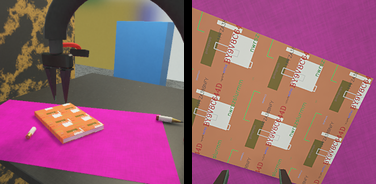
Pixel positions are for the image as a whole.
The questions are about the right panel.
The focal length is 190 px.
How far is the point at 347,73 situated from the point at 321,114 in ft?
0.175

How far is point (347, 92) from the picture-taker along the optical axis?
0.219m

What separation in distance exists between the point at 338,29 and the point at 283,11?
0.065 metres

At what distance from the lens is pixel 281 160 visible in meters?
0.227

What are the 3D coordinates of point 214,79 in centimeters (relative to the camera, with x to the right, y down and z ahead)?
(-7.4, -1.3, 19.4)

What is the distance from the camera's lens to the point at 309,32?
21.3 cm

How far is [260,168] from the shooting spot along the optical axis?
225mm

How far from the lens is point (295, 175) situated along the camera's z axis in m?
0.234

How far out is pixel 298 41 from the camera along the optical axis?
0.214 meters

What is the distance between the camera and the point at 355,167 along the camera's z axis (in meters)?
0.262

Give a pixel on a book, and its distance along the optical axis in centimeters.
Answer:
(249,99), 20.4 centimeters

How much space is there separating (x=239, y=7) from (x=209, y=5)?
3.2cm

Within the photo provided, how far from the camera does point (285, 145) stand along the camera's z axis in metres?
0.223

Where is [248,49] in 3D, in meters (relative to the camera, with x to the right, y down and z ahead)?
(-0.037, -0.044, 0.193)

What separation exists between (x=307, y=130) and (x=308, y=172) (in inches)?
2.21
